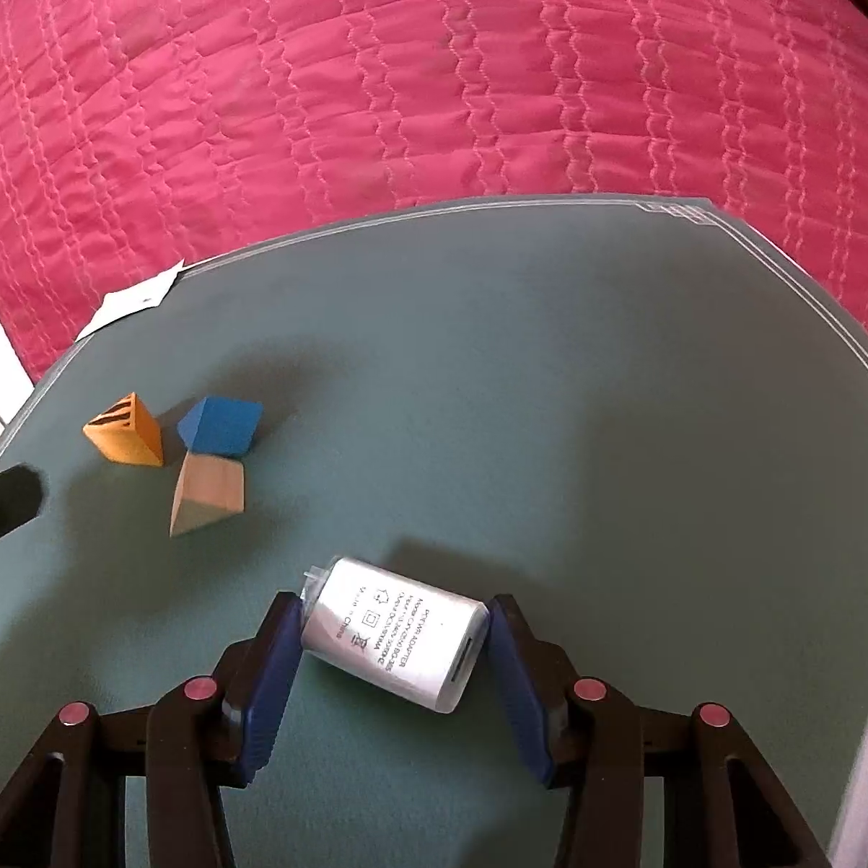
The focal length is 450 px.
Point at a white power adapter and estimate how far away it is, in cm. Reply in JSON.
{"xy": [399, 641], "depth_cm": 10.1}
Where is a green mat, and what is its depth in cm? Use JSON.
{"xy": [608, 396], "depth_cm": 17.4}
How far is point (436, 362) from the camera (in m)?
0.21
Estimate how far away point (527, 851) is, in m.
0.08
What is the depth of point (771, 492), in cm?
12.4
